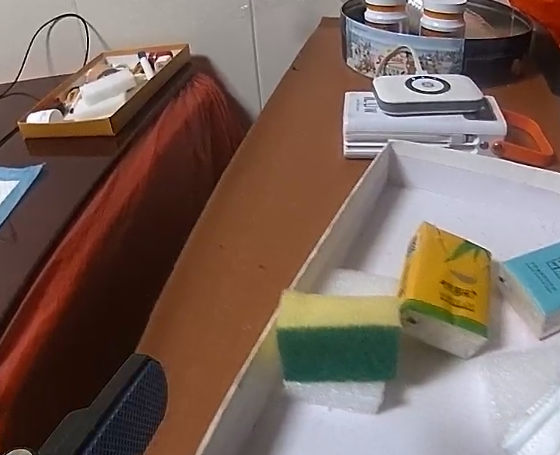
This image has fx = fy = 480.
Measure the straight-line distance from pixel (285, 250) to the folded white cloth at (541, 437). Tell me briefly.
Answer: About 0.219 metres apart.
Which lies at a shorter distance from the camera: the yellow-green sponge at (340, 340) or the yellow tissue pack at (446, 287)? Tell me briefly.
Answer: the yellow-green sponge
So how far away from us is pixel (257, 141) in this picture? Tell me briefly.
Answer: Its depth is about 0.464 metres.
